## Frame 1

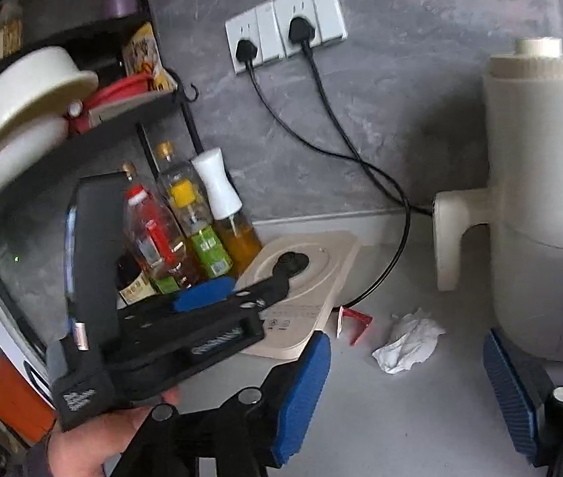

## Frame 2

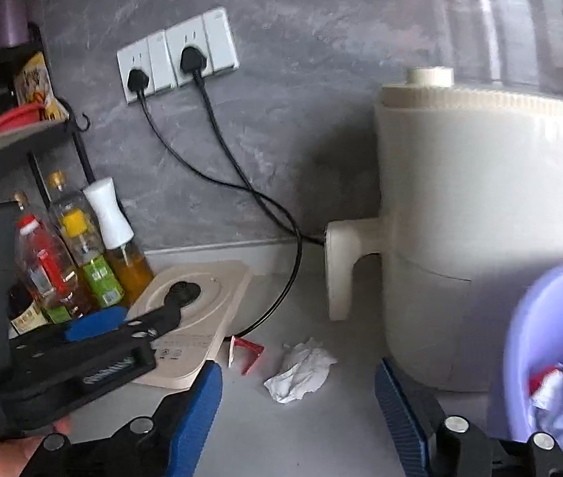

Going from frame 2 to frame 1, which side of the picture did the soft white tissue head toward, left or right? right
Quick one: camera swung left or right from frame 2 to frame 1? left
